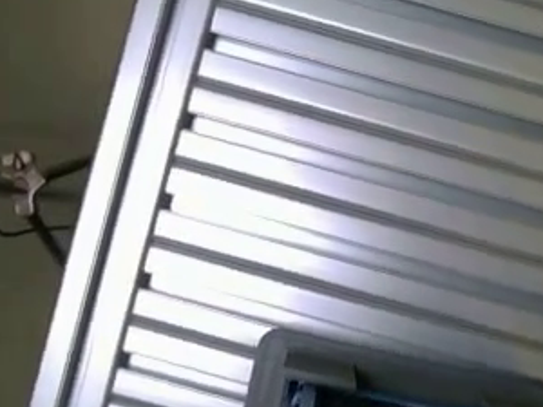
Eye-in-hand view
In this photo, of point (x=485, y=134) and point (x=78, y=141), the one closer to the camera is point (x=485, y=134).
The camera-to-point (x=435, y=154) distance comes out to 34.2cm.
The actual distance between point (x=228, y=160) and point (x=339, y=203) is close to 5.8cm.
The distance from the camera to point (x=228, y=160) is 35.3cm.
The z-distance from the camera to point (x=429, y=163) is 34.2cm.
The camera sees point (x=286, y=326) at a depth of 34.3cm.
